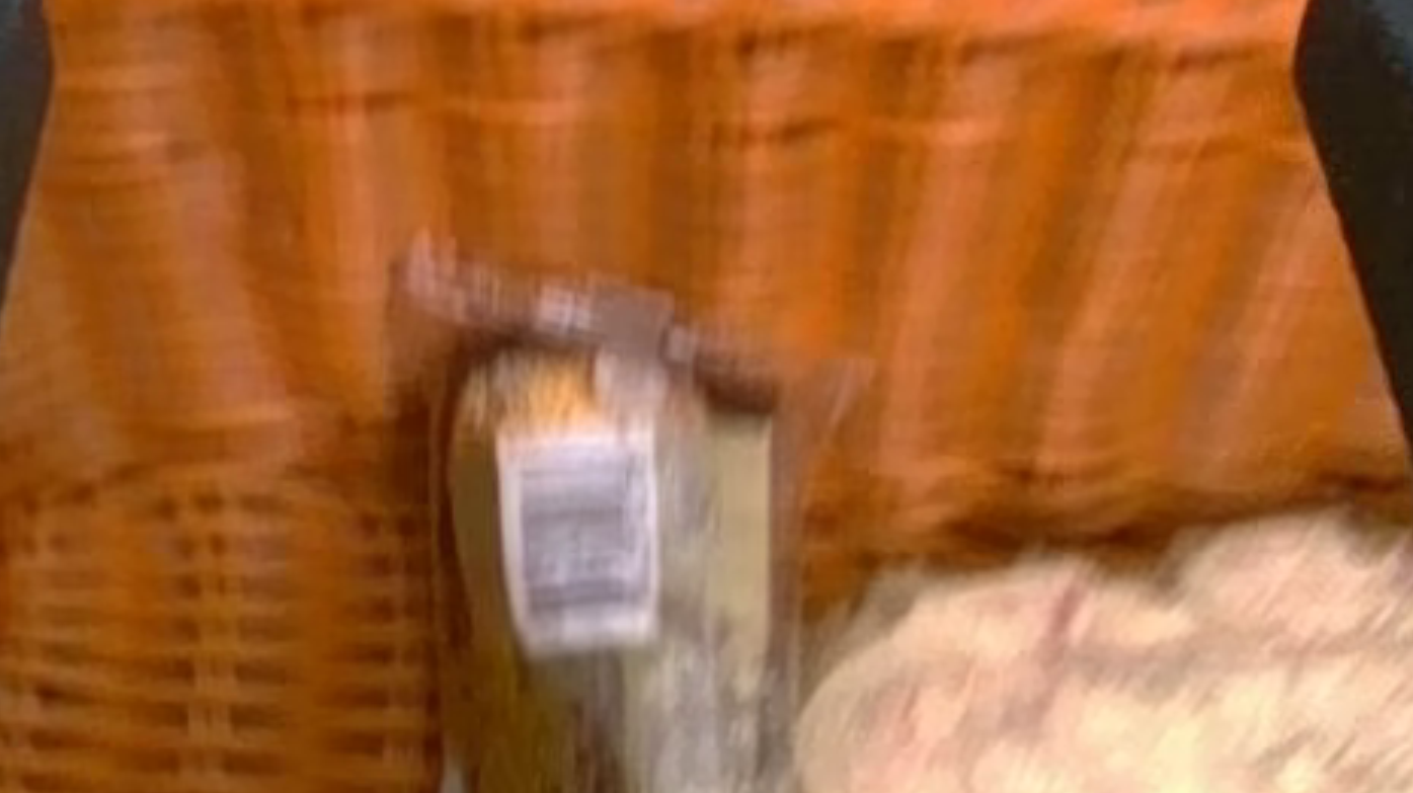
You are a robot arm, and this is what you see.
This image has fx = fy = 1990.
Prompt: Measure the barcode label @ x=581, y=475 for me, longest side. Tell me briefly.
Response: Approximately 2.4 cm.

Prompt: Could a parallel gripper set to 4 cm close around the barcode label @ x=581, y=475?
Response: Yep.

